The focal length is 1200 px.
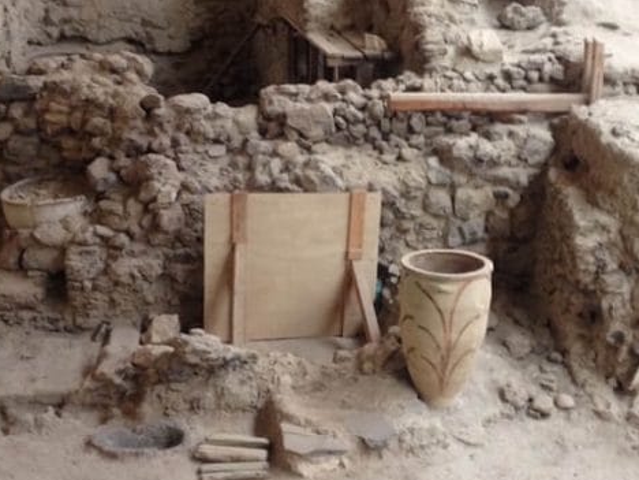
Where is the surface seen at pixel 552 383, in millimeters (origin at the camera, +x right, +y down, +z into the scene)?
(1478, 911, 7561)

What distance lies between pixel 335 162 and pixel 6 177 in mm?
2425

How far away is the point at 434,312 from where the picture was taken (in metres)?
6.95

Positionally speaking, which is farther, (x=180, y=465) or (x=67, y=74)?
(x=67, y=74)

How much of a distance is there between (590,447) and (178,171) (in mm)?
3238

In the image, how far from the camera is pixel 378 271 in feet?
27.3

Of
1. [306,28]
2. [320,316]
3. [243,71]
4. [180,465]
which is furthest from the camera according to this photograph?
[243,71]

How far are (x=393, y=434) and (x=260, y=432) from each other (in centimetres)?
78

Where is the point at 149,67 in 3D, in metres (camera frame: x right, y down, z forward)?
(-1.25, -1.27, 9.02)

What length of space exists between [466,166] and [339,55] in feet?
5.64

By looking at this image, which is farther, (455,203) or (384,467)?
(455,203)

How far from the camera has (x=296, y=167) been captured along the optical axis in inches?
321

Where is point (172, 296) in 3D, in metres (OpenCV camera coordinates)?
(-0.98, 0.38, 8.19)

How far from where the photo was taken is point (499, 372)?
7.56 metres

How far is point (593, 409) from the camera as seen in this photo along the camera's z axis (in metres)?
7.29

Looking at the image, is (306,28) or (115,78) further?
(306,28)

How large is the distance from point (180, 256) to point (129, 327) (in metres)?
0.58

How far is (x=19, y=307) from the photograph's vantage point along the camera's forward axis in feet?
26.5

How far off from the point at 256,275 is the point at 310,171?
0.80m

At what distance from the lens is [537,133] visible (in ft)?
27.7

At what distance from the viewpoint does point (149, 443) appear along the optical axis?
6943mm

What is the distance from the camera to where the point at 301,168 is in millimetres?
8144

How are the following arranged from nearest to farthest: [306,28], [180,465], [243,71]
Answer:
[180,465] → [306,28] → [243,71]
